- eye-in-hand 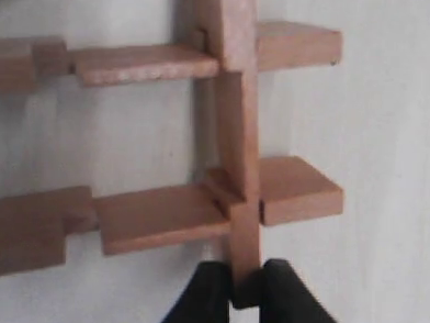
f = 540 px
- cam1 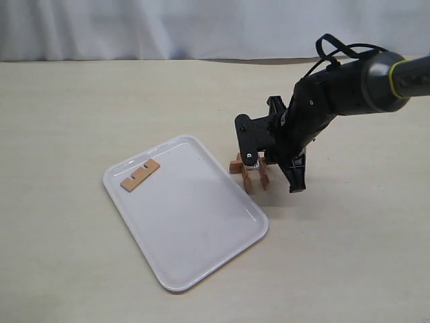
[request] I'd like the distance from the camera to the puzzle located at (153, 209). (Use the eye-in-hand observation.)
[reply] 11.8 cm.
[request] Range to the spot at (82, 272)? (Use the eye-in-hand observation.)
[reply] 12.8 cm.
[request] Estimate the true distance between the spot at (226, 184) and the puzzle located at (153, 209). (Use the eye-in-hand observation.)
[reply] 1.7 cm.
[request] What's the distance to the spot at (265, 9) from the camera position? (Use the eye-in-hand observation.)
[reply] 12.6 cm.
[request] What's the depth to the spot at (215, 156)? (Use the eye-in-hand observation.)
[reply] 13.1 cm.
